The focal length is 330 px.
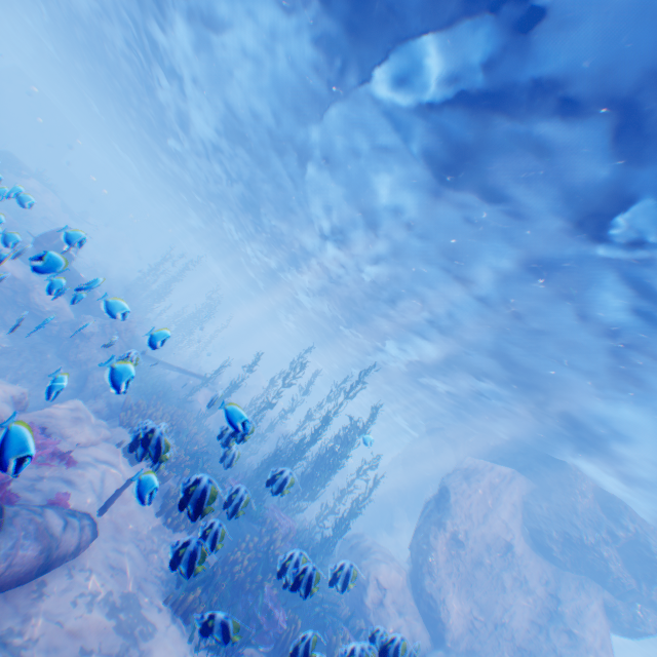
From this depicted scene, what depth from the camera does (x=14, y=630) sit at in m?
4.68

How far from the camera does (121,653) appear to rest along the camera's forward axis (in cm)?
561

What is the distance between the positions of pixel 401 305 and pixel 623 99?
12.3m

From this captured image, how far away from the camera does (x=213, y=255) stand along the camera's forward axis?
50812 mm

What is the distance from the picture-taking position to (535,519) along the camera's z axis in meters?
15.8

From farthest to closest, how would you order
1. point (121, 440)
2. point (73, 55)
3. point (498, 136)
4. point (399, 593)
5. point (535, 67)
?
point (73, 55), point (399, 593), point (121, 440), point (498, 136), point (535, 67)

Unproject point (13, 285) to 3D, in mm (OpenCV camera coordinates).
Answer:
(-14322, -1939, 14953)

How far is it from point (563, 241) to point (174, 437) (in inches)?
591

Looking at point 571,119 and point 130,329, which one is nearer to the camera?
point 571,119

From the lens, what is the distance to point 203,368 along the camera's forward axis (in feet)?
147

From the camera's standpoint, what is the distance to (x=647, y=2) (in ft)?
16.4

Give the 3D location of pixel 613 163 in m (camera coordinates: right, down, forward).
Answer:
(5.82, -3.36, 6.71)

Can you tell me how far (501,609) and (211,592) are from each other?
12342 mm

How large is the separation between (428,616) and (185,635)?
1040cm

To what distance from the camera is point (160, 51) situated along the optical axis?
16.8 m

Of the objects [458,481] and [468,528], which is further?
[458,481]

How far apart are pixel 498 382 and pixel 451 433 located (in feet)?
31.1

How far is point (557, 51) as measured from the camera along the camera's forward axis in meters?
6.10

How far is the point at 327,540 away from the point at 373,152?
49.0 ft

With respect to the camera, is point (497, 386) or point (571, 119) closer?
point (571, 119)

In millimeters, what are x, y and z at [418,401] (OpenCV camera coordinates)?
(7793, 6368, 28500)

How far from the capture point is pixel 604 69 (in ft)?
19.1

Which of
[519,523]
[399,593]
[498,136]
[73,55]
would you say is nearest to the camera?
[498,136]
